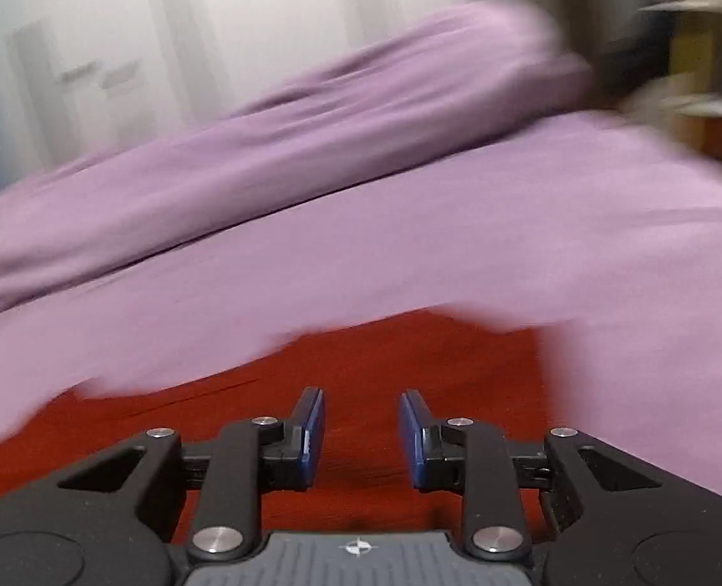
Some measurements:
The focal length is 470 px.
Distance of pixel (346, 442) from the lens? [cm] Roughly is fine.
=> The estimated depth of pixel (346, 442) from the camera is 23 centimeters.
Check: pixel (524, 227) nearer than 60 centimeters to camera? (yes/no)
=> yes
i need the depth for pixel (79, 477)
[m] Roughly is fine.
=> The z-distance from the camera to pixel (79, 477) is 0.07 meters.
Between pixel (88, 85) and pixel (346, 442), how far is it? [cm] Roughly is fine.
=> From pixel (346, 442) to pixel (88, 85) it is 225 centimeters.
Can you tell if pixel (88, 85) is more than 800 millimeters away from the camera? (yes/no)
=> yes
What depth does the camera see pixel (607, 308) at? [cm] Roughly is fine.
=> Pixel (607, 308) is at a depth of 27 centimeters.
